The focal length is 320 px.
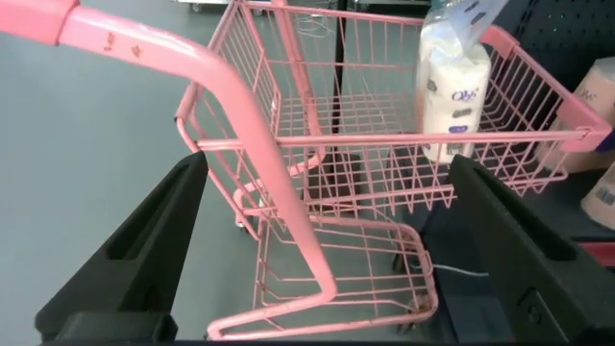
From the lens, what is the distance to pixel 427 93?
17.79 inches

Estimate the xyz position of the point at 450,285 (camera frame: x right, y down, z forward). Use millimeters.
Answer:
(376, 281, 812)

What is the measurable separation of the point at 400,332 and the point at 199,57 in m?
0.840

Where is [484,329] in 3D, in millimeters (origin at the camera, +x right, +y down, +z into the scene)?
(432, 365, 749)

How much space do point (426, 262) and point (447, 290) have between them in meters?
0.094

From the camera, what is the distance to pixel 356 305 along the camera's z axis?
0.881 meters

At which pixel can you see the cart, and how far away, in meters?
(289, 192), 0.358 meters

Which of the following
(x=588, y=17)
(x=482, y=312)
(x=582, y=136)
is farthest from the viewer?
(x=482, y=312)

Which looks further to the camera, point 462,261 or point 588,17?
point 462,261

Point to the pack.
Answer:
[452, 82]

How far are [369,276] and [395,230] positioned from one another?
168mm

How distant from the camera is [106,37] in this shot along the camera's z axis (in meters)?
0.225

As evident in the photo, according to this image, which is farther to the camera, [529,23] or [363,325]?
[363,325]

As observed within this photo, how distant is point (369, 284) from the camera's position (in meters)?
0.906

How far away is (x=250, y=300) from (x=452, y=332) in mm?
529

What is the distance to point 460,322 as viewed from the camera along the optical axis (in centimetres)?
75.8

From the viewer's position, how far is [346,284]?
35.81 inches

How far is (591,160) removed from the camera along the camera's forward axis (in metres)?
0.568

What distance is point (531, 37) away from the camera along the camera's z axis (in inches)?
21.79
